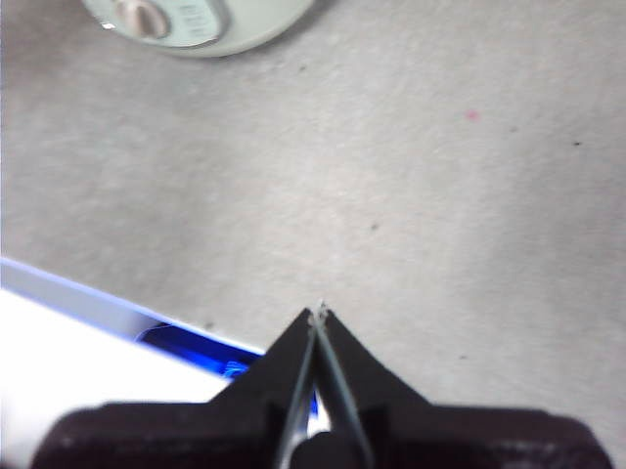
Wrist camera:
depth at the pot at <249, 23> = 36.9 cm
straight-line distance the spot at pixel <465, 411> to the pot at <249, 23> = 37.7 cm
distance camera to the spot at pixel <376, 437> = 6.4 cm
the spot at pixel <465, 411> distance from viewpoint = 5.8 cm
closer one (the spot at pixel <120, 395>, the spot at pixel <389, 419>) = the spot at pixel <389, 419>
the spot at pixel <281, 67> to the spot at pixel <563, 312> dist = 32.1 cm
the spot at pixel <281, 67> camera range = 41.5 cm
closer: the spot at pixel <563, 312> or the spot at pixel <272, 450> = the spot at pixel <272, 450>
